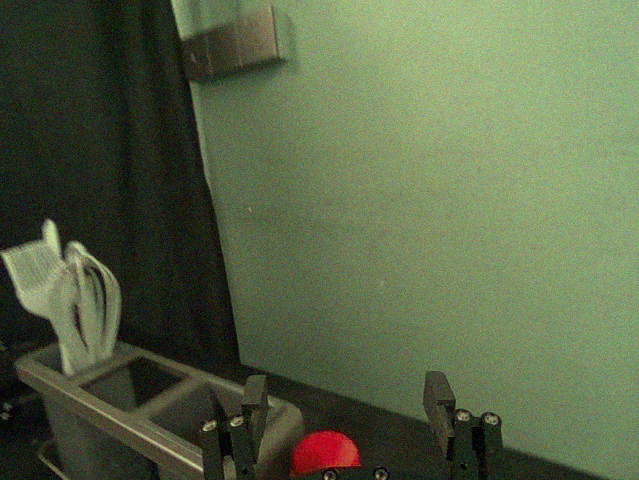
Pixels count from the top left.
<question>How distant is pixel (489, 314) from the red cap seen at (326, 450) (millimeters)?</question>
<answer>563mm</answer>
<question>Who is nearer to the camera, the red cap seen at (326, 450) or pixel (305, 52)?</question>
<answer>the red cap seen at (326, 450)</answer>
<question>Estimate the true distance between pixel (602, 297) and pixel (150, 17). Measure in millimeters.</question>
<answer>976mm</answer>
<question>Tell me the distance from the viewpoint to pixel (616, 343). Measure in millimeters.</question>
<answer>574mm</answer>
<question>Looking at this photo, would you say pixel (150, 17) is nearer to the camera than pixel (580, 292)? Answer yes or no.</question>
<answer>no</answer>
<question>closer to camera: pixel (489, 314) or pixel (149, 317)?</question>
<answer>pixel (489, 314)</answer>
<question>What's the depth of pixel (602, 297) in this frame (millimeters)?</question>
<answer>568mm</answer>
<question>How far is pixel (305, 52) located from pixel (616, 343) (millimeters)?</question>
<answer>700mm</answer>
